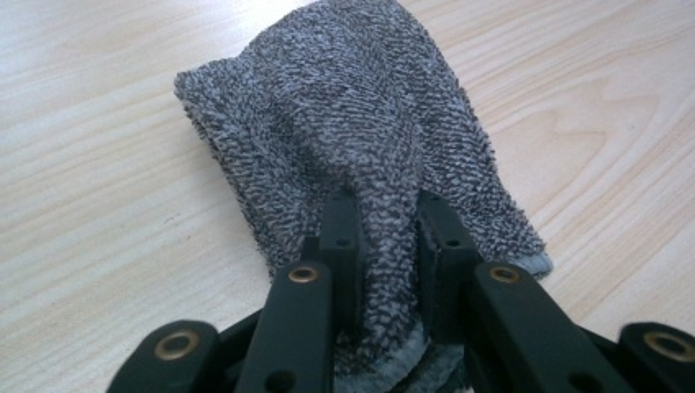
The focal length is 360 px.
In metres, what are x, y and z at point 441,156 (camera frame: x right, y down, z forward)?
(0.027, -0.012, 0.103)

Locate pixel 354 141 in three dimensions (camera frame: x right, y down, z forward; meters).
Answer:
(0.002, -0.015, 0.097)

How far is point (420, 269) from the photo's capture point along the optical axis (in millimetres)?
84

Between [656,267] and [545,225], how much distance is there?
1.66 inches

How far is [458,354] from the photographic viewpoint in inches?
3.30

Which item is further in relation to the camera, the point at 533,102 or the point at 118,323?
the point at 533,102

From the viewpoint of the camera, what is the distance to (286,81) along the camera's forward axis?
0.369ft

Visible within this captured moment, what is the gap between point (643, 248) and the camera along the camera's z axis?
0.137m

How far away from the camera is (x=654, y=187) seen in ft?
0.493

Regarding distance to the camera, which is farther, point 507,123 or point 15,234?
point 507,123

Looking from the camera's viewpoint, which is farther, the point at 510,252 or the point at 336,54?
the point at 336,54

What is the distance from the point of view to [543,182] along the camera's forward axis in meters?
0.149

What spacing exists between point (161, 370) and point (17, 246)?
122 mm

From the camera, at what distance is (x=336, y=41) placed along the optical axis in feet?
0.400

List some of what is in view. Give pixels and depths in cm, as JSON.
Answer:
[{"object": "cloth", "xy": [345, 131], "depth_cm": 9.8}]

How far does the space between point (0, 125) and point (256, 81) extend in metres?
0.122

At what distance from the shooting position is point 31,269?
12.5cm

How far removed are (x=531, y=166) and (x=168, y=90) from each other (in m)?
0.168
